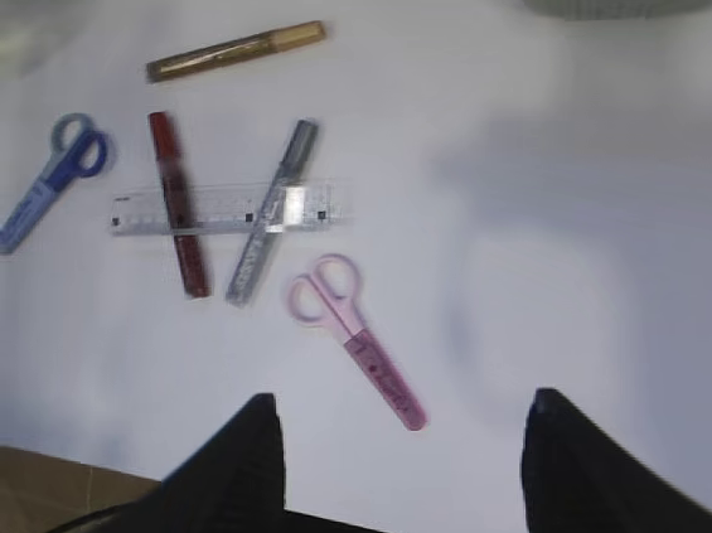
Looking down the gripper's axis, the fingertips are behind the pink scissors located at (354, 338) by 23.8 centimeters.
Relative to the jaws, the side-to-side position of the pink scissors located at (354, 338) is 2.4 centimeters left.
